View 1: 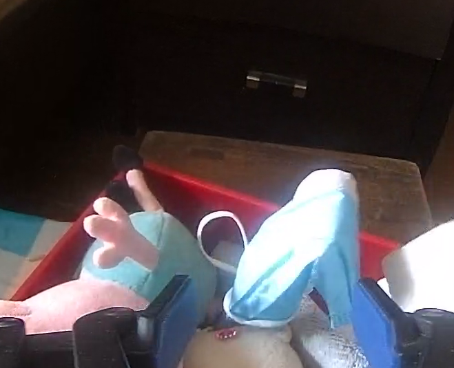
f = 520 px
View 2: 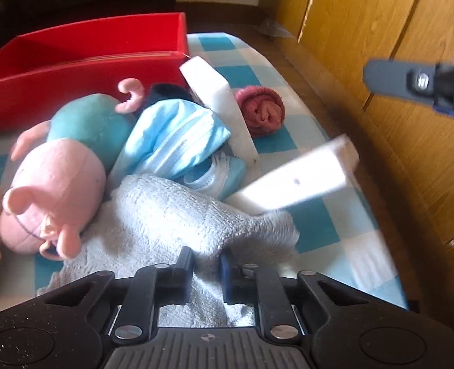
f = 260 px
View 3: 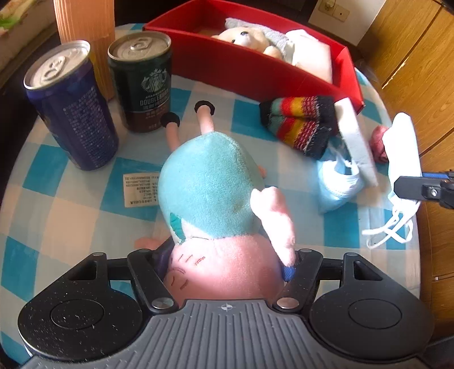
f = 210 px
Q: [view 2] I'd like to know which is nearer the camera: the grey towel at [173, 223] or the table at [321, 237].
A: The grey towel.
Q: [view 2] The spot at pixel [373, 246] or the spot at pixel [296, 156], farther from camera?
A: The spot at pixel [296, 156].
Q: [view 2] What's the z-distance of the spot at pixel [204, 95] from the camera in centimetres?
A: About 17.6 cm.
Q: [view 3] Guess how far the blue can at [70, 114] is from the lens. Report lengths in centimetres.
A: About 10.5 cm.
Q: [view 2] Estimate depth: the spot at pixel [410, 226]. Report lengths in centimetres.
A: About 52.2 cm.
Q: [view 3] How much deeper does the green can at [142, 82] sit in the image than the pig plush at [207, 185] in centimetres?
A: About 3.5 cm.
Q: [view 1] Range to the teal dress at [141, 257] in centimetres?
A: About 23.6 cm.
